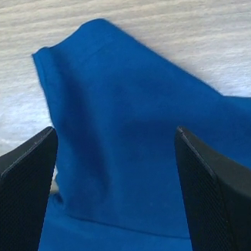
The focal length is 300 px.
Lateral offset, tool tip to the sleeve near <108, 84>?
left: 0.6 centimeters
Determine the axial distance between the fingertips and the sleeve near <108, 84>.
~6.5 centimeters
